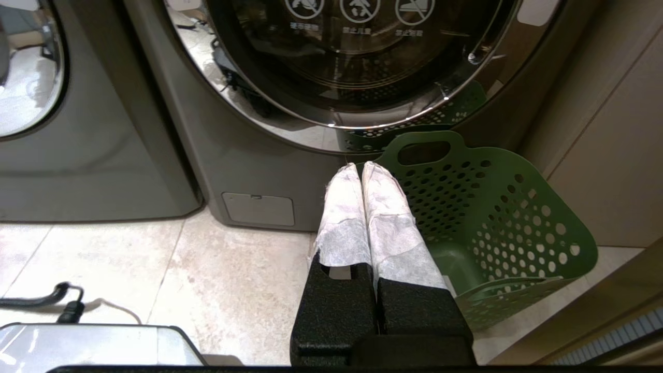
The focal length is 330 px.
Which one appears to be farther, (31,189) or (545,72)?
(31,189)

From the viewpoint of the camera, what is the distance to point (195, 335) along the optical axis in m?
0.69

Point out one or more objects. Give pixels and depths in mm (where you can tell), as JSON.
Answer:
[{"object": "silver housing", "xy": [93, 343]}, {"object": "laundry basket", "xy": [498, 223], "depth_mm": 709}, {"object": "pale tiled floor", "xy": [155, 269], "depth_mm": 789}, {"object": "black cable", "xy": [47, 300]}, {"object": "dark grey machine", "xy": [238, 155], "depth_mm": 664}]

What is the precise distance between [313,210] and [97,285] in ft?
1.70

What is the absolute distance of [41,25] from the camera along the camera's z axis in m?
0.50

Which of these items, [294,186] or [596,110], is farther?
[294,186]

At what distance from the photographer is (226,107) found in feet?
1.88

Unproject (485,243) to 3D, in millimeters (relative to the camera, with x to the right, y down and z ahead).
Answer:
(343, 128, 759)

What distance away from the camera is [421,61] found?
1.684ft

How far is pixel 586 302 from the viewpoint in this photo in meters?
0.41

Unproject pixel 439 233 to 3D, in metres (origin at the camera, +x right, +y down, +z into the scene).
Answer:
(0.254, 0.111, 0.804)

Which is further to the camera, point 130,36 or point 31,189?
point 31,189

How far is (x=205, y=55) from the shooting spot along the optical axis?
1.651ft

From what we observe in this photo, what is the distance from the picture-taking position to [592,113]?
1.837 feet

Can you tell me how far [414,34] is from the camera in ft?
1.58

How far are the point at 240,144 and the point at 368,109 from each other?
0.25 meters

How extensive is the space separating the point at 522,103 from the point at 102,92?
0.73m

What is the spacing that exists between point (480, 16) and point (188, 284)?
0.76m
